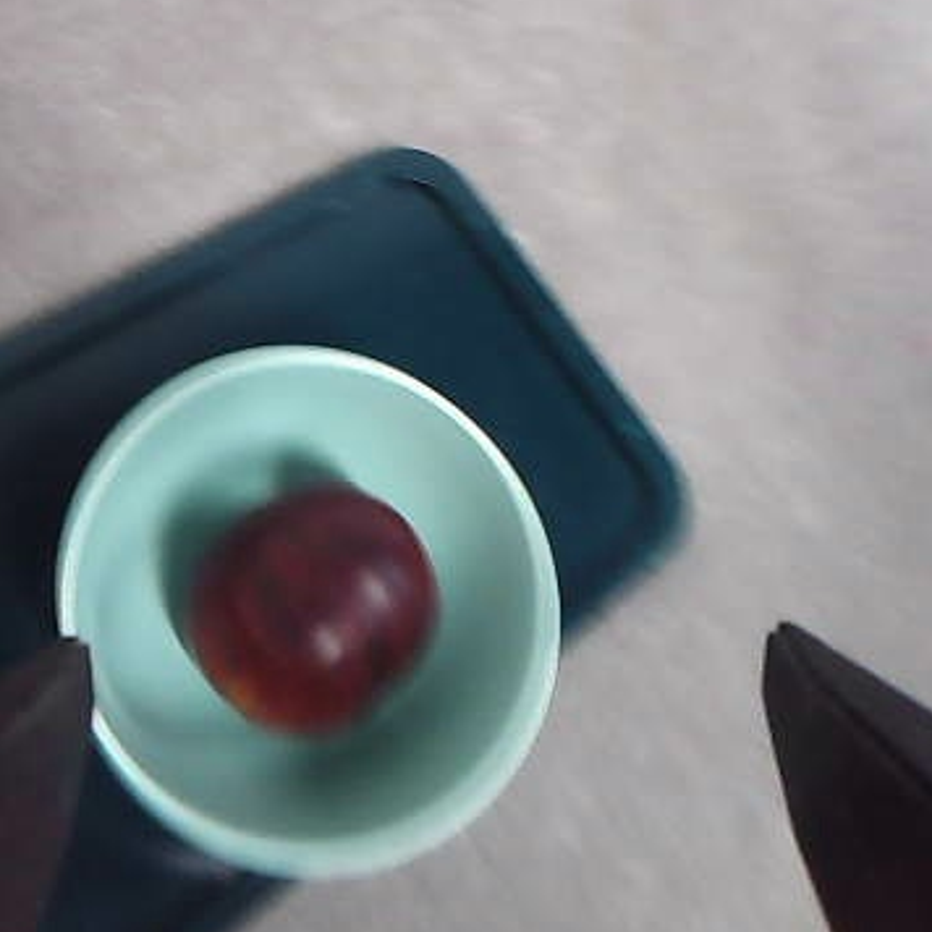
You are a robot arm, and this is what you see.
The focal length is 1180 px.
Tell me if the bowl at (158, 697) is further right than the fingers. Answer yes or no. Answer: No
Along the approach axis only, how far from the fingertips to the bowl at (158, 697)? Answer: Roughly 158 millimetres ahead of the tips.
